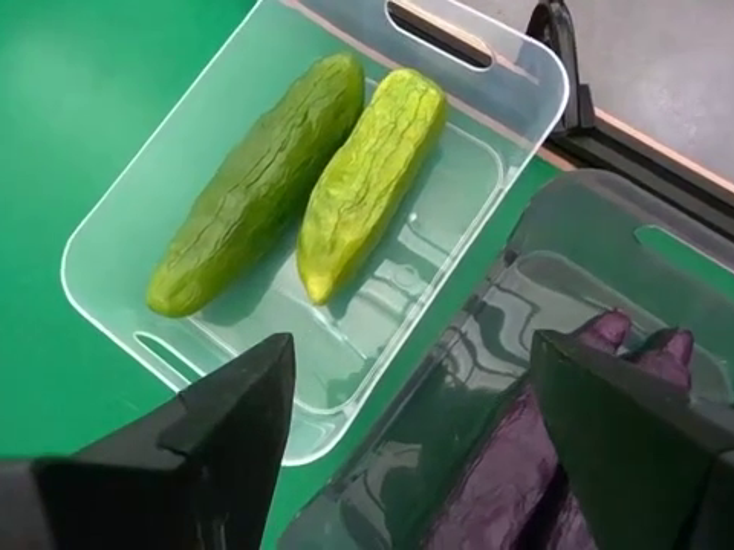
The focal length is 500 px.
Projected onto the approach axis, the distance from the fingertips to the dark bin at x=727, y=266 comes to 3 inches.
For alignment with the dark bin at x=727, y=266, the direction of travel is right.
